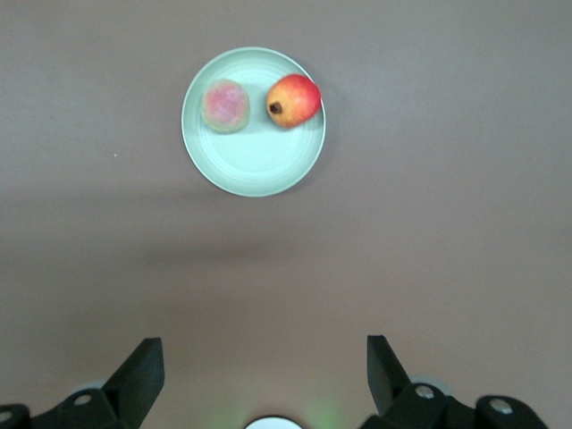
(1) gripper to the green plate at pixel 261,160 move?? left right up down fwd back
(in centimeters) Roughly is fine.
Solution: 3 cm left; 10 cm up; 42 cm forward
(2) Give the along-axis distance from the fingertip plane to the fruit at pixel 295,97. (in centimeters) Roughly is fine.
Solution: around 34 cm
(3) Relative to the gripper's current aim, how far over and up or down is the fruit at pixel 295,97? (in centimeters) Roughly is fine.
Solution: 2 cm right; 19 cm up
